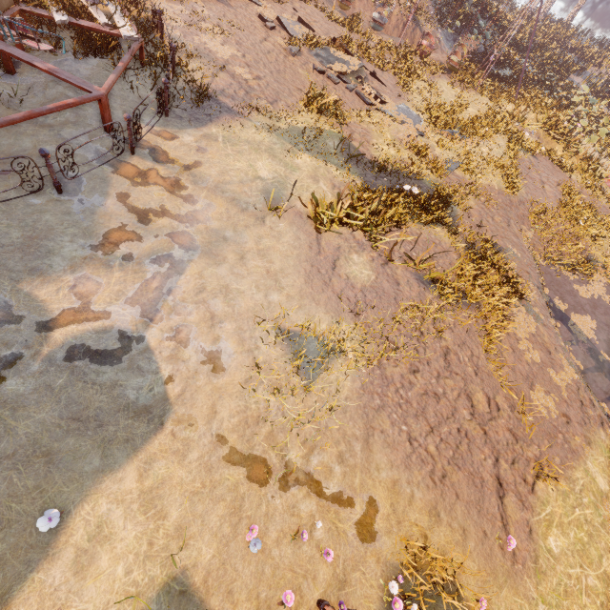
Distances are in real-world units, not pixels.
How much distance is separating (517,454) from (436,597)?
3.40m

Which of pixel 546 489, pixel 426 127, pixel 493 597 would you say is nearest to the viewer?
pixel 493 597

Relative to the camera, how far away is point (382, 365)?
6.62m

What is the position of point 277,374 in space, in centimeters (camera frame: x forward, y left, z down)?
(548, 49, 124)

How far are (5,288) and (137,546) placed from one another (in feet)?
14.8

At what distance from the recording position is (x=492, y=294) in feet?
30.0

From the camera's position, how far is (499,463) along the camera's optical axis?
6.32 metres

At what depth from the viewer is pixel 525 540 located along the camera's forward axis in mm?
5668

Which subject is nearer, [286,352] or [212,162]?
[286,352]

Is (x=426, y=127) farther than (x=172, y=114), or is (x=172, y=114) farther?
(x=426, y=127)

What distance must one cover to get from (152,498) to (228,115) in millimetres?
9728

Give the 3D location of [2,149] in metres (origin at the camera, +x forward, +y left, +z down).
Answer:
(6.45, 6.40, -3.30)

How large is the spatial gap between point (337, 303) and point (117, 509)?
5.21 metres

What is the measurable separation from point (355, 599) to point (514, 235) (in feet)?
40.4

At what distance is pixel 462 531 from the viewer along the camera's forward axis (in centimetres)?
539

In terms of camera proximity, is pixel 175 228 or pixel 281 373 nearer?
pixel 281 373

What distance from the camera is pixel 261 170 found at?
336 inches

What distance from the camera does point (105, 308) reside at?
537 cm

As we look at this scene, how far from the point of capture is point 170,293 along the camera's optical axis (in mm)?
5914

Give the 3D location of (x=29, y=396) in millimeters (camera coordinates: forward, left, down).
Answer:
(4402, 3983, 1314)

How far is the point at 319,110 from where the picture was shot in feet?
38.8

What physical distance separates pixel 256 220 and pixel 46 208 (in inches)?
165

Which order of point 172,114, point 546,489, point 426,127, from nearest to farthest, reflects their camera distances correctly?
point 546,489, point 172,114, point 426,127
